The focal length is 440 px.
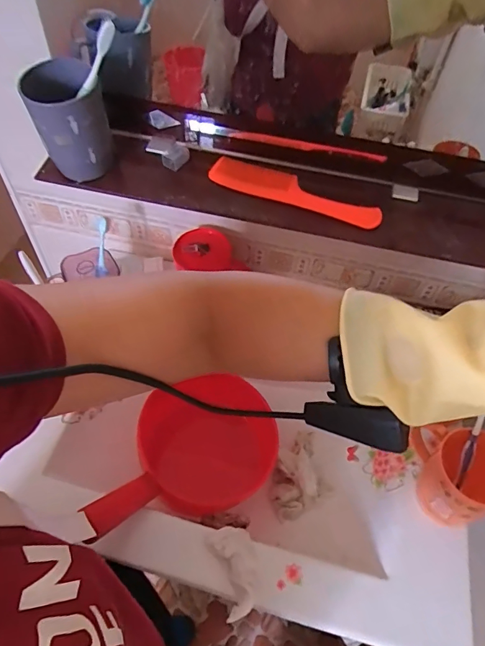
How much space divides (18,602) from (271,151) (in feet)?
1.68

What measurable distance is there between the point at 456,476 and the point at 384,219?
0.983ft

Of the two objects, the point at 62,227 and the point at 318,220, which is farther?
the point at 62,227

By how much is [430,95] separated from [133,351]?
231.0 cm

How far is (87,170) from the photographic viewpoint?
0.52 metres

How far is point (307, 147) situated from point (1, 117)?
1.334 feet

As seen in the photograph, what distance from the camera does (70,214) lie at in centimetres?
73.0

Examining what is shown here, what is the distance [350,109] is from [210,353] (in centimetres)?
243.2

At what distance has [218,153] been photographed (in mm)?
565

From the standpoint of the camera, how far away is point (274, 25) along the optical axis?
855 mm

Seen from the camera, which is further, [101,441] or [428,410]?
[101,441]

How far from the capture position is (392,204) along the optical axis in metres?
0.54

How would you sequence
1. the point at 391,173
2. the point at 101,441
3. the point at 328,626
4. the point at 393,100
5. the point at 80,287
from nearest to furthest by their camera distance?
1. the point at 80,287
2. the point at 328,626
3. the point at 391,173
4. the point at 101,441
5. the point at 393,100

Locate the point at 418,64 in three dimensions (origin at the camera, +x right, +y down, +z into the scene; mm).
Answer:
(850, -1251, 2110)

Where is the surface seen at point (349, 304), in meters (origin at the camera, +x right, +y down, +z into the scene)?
(0.071, -0.013, 0.288)

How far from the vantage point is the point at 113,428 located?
2.082 ft

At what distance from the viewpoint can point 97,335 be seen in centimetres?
25.0

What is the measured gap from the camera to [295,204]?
53.2cm

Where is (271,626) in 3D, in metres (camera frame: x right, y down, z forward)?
(0.076, 0.807, 1.170)

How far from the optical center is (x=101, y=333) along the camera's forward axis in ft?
0.82

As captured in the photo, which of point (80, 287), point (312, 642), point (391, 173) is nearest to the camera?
point (80, 287)

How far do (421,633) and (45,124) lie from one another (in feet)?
2.18
